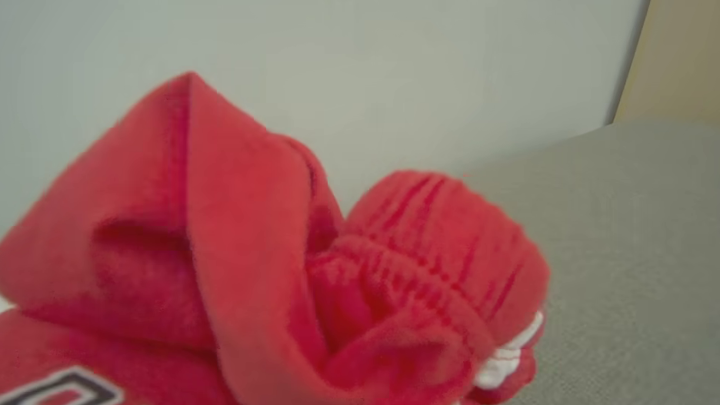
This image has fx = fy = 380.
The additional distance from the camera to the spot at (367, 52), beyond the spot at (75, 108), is 6 inches.
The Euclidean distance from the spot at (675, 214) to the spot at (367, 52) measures 15 inches.
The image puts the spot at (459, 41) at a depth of 22 inches.
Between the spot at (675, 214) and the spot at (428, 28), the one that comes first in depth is the spot at (675, 214).
